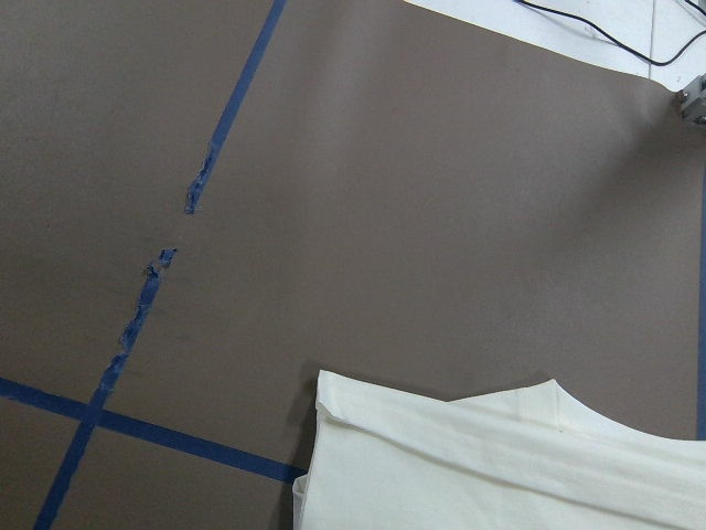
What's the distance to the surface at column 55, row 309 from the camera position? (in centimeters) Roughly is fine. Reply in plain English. The surface at column 55, row 309 sits about 33 centimeters away.
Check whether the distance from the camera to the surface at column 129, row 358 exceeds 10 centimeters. yes
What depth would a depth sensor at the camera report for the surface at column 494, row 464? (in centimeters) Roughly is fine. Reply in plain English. The camera is 33 centimeters from the surface at column 494, row 464.
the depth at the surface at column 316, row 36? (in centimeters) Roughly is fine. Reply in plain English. Its depth is about 43 centimeters.
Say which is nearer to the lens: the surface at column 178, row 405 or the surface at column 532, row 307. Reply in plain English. The surface at column 178, row 405 is nearer the lens.
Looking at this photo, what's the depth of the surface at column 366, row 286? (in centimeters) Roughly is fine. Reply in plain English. Around 36 centimeters.
